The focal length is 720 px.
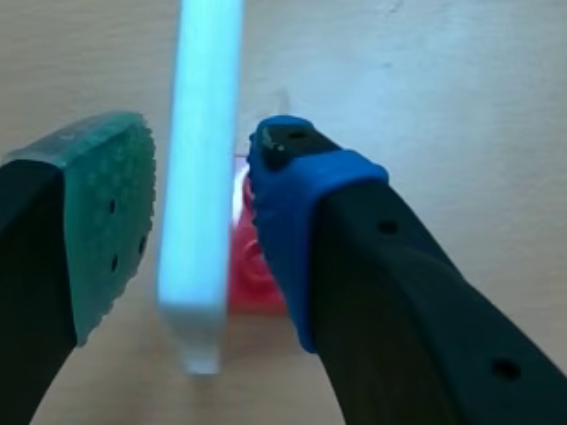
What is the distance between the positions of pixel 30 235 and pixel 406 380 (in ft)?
0.162

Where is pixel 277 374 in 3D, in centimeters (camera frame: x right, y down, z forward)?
(-0.1, 3.6, 16.8)

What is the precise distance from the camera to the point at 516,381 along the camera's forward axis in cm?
6.6

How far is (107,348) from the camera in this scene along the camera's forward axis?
168 mm

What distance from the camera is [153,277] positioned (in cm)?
17.3

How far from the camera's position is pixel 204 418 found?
16.5 cm

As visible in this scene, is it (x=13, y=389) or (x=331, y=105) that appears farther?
(x=331, y=105)

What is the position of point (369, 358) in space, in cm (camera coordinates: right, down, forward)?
(1.0, 1.7, 8.7)

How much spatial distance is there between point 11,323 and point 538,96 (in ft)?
0.478

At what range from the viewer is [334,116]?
0.183m

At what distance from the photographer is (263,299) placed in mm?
163

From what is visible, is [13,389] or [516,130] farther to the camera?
[516,130]

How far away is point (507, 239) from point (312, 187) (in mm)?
93

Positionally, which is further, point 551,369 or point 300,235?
point 300,235

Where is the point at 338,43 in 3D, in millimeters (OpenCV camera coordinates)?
(15, -45, 189)

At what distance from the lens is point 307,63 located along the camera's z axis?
187 mm

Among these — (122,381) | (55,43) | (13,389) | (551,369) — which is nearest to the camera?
(551,369)

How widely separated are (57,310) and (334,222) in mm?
41

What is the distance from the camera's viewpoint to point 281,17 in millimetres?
190

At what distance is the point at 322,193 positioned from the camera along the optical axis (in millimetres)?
98

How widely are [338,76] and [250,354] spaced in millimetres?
74

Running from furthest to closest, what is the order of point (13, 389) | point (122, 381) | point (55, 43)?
point (55, 43), point (122, 381), point (13, 389)
